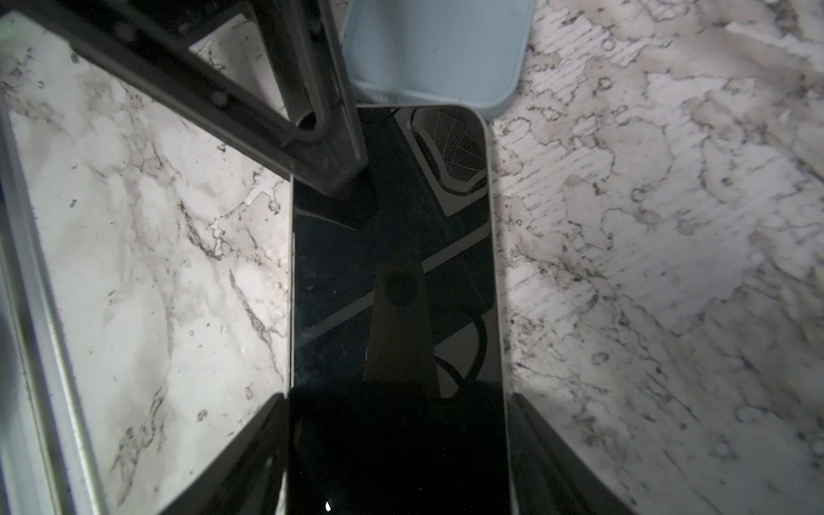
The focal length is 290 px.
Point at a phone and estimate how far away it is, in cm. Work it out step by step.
Position in the image: (399, 412)
Endpoints: (293, 310), (497, 309)
Apparent size = √((497 − 293)² + (310 − 309)²) = 204 px
Physical size ≈ 6.9 cm
Depth = focal length × physical size ÷ apparent size = 290 × 6.9 ÷ 204 = 9.8 cm
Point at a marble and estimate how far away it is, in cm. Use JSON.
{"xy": [656, 143], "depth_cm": 10.5}
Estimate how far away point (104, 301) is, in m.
0.127
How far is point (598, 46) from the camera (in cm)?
11.4
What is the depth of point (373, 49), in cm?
12.7
